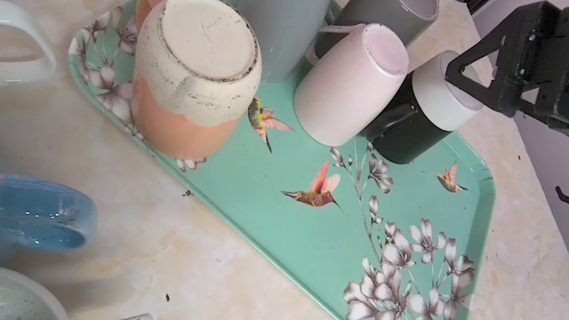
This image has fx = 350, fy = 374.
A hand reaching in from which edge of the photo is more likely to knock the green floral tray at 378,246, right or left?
right

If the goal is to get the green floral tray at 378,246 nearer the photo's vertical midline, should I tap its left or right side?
right

